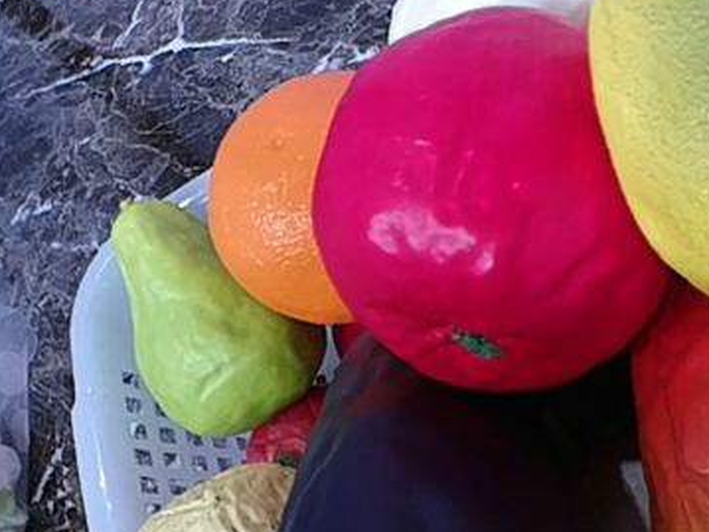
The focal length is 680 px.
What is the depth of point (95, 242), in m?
0.393
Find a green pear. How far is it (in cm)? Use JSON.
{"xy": [224, 362], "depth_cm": 20.7}
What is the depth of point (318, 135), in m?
0.169
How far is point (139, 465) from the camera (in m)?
0.225
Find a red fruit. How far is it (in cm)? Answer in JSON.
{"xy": [482, 244], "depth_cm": 10.8}
